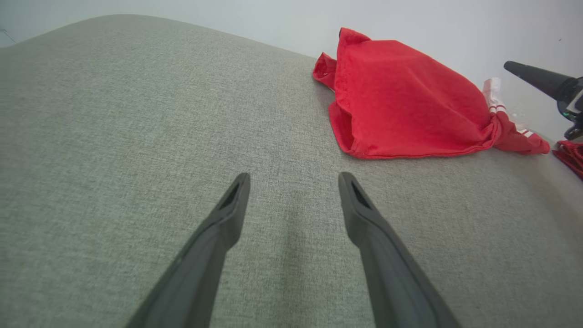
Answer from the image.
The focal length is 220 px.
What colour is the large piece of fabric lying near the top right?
Red
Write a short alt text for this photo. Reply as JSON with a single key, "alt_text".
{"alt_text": "Two dark gripper fingers over a grey surface, with a crumpled red cloth near the far edge and another dark gripper at the right."}
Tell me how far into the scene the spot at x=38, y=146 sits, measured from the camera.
About 13.6 centimetres.
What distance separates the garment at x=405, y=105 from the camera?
About 22.7 centimetres.
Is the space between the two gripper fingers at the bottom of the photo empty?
Yes, it's empty
